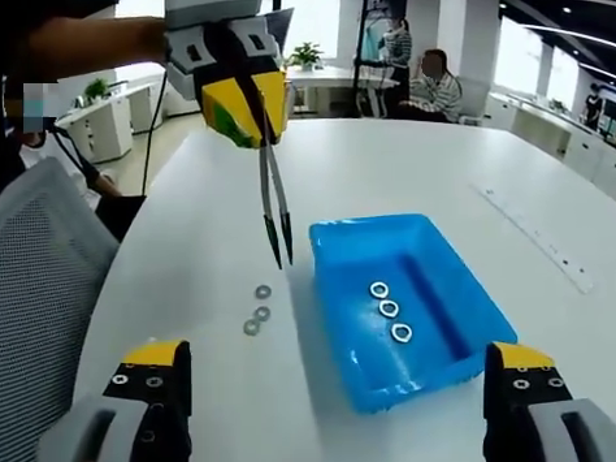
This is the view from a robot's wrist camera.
[INFO] the surface at column 174, row 305 distance from the surface at column 317, row 398 (inches): 6.2
[INFO] the surface at column 513, row 29 distance from viewpoint (inches): 112.1
[INFO] depth of the surface at column 317, row 398 (inches): 6.8
